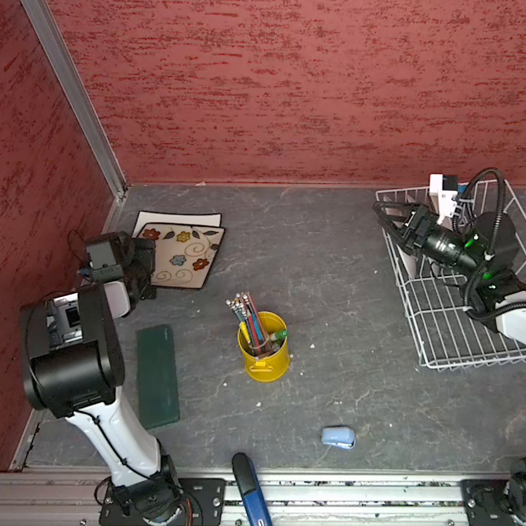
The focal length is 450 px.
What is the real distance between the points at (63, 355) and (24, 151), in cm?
56.3
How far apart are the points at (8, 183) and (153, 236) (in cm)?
34.4
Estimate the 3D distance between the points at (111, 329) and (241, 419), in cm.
40.9
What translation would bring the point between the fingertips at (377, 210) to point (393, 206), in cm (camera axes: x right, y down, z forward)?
1.8, -0.5, -5.5
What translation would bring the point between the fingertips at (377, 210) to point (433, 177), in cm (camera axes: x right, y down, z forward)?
9.4, -5.6, -2.1
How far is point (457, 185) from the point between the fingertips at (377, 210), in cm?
14.1
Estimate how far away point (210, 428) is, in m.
0.84
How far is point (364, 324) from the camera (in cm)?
98.2
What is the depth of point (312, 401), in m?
0.87
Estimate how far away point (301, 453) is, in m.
0.81
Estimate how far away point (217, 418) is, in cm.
84.6
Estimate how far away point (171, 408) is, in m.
0.84
